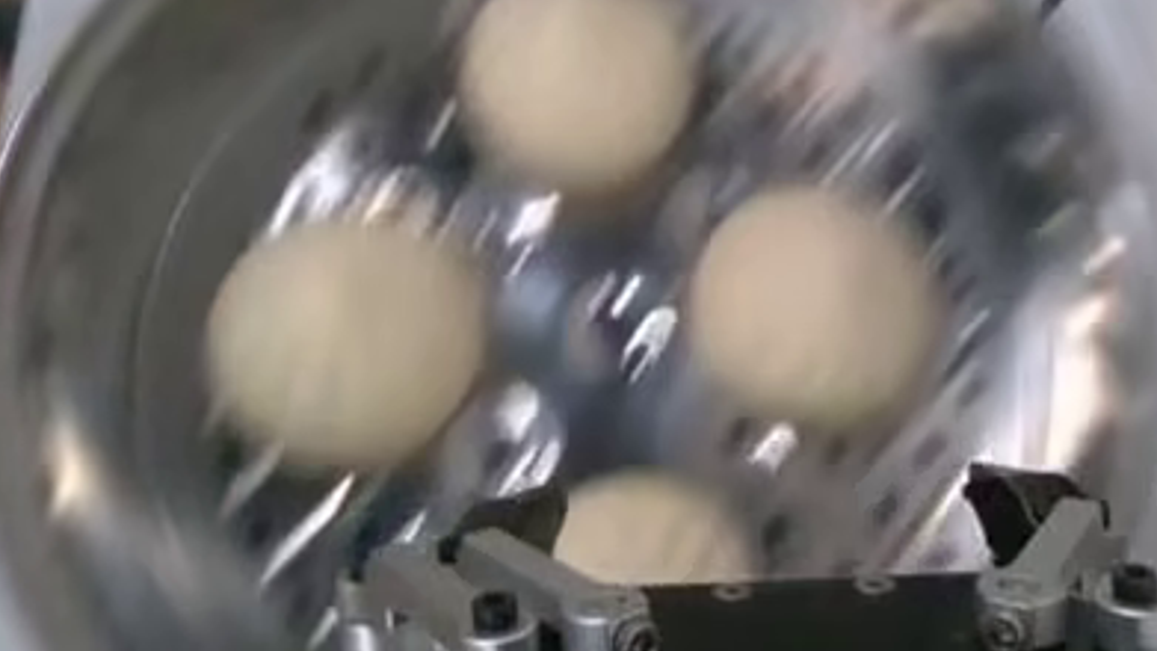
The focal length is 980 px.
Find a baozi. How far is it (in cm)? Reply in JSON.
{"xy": [575, 63], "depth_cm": 29.8}
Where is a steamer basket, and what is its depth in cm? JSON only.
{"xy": [90, 211], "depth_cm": 26.5}
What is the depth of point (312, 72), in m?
0.330
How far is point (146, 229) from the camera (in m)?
0.296
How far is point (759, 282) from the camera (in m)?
0.282
